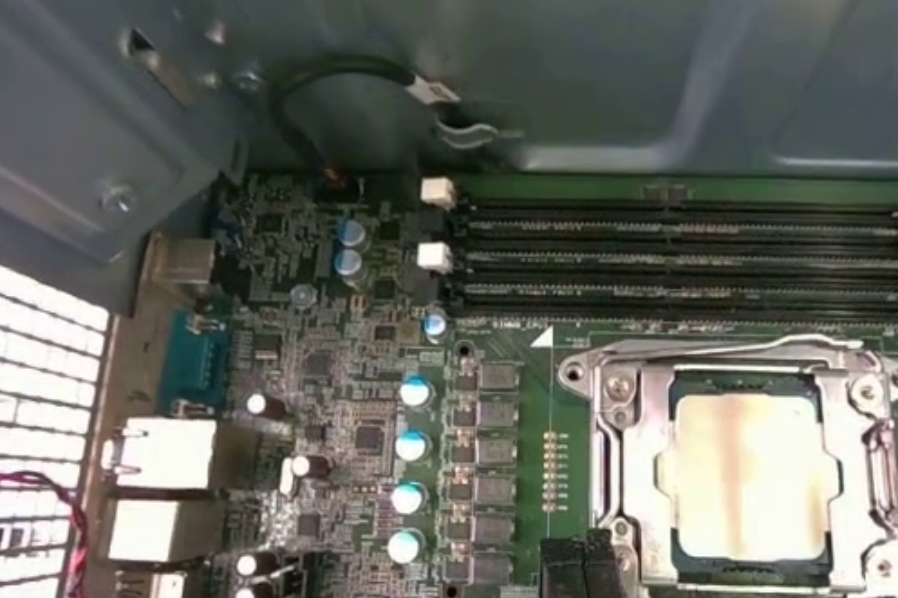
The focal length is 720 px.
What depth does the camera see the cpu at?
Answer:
Close to 19.1 centimeters.
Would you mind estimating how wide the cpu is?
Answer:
Looks like 4.9 centimeters.
